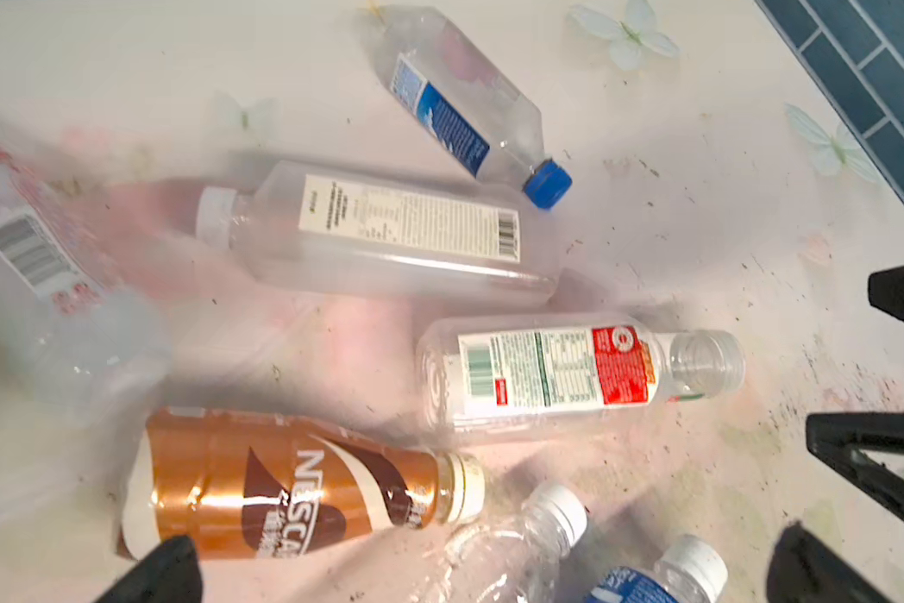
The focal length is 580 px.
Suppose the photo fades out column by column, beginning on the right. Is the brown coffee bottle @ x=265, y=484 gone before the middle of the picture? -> no
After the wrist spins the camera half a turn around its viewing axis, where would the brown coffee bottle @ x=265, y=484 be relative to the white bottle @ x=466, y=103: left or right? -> right
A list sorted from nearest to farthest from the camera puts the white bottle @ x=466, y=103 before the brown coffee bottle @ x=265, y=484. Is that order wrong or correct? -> wrong
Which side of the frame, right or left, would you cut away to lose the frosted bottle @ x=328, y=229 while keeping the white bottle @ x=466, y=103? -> left
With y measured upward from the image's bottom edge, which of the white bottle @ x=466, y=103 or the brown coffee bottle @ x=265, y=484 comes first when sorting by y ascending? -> the brown coffee bottle
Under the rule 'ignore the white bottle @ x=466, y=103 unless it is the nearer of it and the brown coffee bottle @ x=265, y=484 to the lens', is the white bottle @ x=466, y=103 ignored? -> yes
